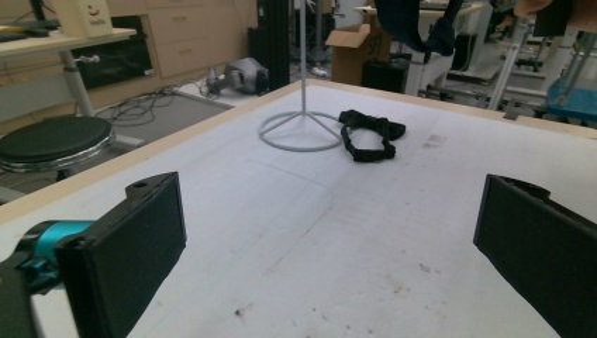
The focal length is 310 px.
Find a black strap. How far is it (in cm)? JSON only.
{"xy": [355, 120], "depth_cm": 45.6}
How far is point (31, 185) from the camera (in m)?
1.418
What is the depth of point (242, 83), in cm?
236.7
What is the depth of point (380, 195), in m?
0.326
